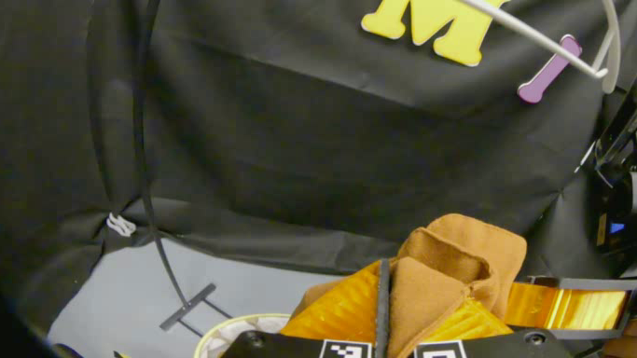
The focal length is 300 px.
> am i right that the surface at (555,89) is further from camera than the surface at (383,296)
yep
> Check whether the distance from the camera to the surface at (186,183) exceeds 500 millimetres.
yep
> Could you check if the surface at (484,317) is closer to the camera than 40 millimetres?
nope
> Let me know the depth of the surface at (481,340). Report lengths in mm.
68 millimetres
